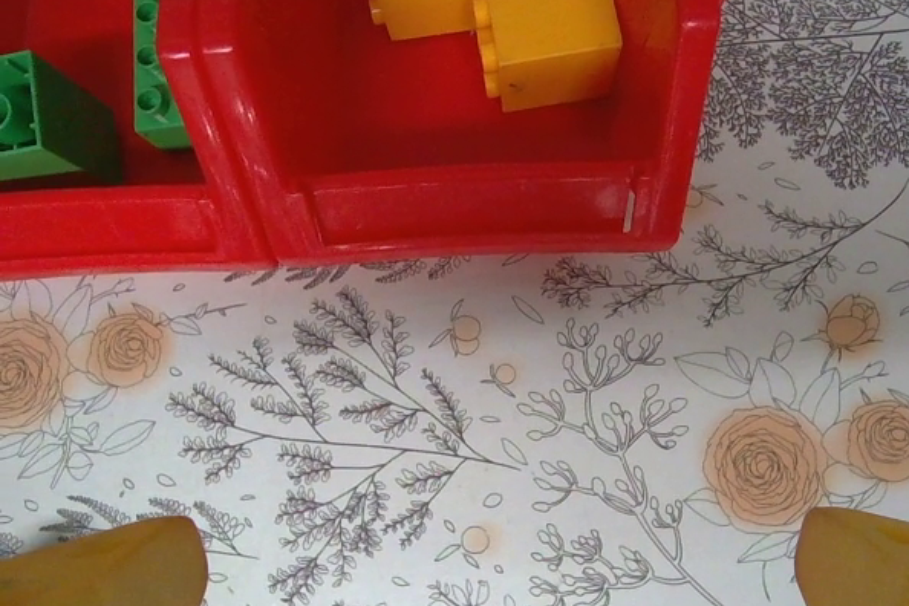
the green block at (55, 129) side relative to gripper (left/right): Left.
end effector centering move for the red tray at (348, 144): Left: 5.2 cm and up: 3.7 cm.
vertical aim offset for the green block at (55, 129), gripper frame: Up: 4.7 cm.
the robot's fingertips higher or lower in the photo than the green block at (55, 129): Lower.
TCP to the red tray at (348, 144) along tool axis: 14.8 cm.
